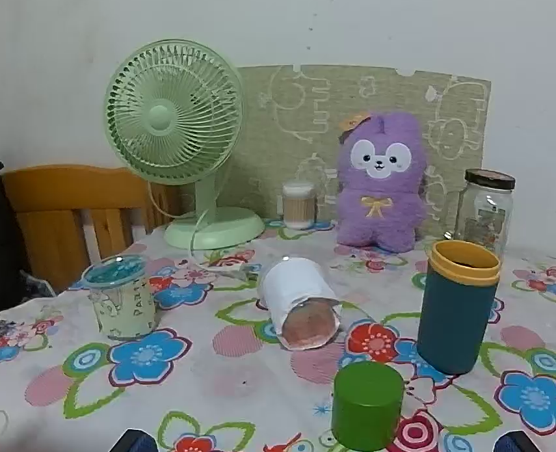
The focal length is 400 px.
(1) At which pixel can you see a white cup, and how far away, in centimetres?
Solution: <301, 299>, 34.8cm
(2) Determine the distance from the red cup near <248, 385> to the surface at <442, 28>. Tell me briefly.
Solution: This image doesn't seem to have a red cup in it.
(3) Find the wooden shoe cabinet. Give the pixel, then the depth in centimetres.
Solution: The camera can't see the wooden shoe cabinet from here.
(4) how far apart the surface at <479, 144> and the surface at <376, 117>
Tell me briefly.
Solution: Somewhere around 17.7cm.
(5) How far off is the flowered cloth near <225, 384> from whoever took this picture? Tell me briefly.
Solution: Somewhere near 32.4cm.
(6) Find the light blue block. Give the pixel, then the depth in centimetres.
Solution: No light blue block in view, so I can't say.
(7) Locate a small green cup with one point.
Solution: <368, 406>
